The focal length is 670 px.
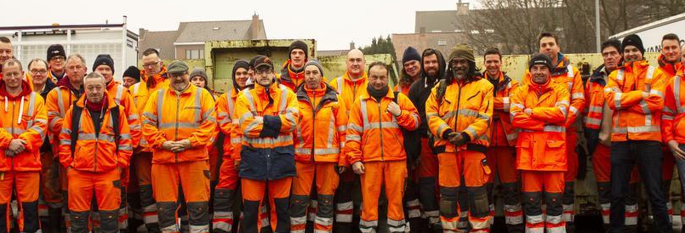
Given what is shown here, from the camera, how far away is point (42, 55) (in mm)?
9778

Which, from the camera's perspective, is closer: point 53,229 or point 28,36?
point 53,229

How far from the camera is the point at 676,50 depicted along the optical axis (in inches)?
235

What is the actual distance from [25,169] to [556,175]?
4512 mm

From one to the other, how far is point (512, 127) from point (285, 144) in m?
2.12

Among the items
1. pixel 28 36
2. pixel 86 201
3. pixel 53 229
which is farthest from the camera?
pixel 28 36

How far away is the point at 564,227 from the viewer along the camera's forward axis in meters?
6.01

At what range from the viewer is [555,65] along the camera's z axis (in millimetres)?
6407

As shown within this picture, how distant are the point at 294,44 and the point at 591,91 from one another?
9.52 feet

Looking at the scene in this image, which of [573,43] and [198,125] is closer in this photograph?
[198,125]

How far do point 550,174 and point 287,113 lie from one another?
2.35 meters

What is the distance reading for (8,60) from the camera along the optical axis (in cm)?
564

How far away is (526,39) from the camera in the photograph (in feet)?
97.2

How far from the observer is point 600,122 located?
6.23m

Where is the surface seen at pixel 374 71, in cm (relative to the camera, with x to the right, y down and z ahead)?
(29, -41, 613)

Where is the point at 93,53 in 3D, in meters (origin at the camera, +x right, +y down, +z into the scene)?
(-3.67, -0.92, 9.80)

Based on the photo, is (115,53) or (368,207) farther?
(115,53)

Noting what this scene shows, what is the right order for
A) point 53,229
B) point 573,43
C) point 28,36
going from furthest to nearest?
point 573,43
point 28,36
point 53,229

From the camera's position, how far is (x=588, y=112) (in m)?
6.39

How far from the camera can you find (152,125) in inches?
230

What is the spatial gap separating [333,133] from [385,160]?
0.53 metres

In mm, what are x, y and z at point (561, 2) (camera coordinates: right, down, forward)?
(9561, -4969, 29709)

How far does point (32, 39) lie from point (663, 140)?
8.41m
